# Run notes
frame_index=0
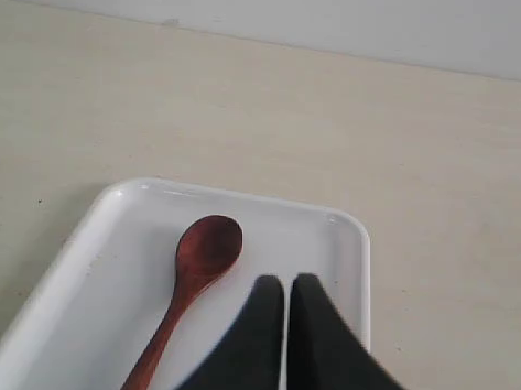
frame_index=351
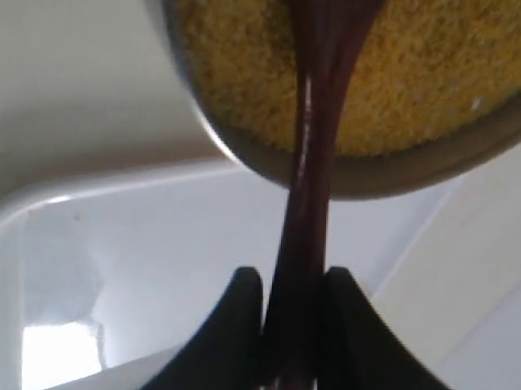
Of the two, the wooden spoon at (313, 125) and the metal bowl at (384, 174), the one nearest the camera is the wooden spoon.
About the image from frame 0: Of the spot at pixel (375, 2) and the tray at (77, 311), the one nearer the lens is the tray at (77, 311).
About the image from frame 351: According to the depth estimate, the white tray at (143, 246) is 246mm from the camera.
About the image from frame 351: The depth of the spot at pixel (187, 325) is 320mm.
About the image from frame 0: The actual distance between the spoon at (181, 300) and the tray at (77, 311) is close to 62mm.
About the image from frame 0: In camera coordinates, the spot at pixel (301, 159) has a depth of 498mm.
